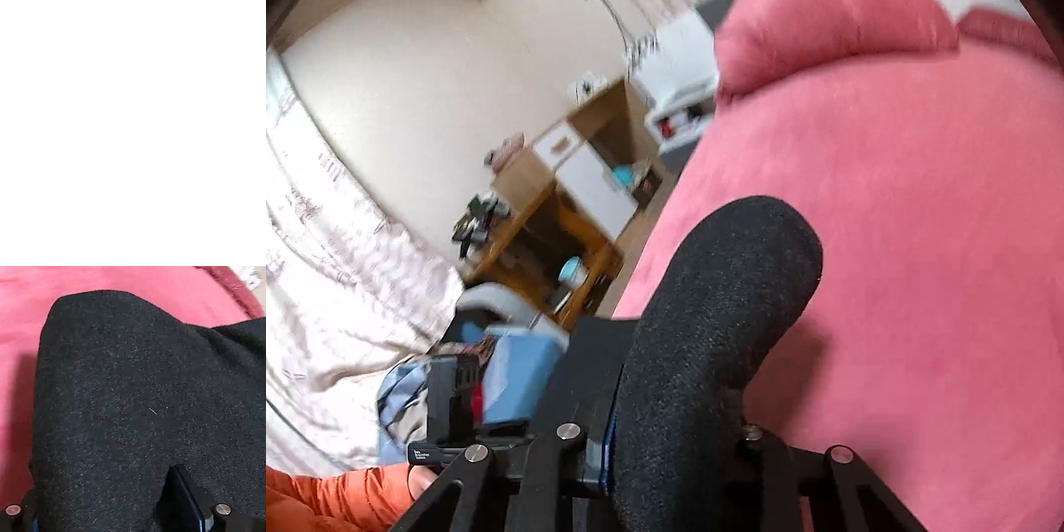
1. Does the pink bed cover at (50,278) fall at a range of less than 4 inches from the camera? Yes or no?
no
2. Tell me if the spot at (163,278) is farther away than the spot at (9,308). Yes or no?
yes
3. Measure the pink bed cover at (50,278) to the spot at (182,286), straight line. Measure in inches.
That's roughly 18 inches.
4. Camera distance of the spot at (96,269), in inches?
I'd estimate 13 inches.
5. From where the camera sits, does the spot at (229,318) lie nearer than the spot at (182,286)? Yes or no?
no
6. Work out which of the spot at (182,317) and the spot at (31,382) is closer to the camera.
The spot at (31,382), by the look of it.
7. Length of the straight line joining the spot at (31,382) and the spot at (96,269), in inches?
Roughly 11 inches.
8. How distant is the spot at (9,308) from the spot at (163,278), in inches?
Approximately 18 inches.
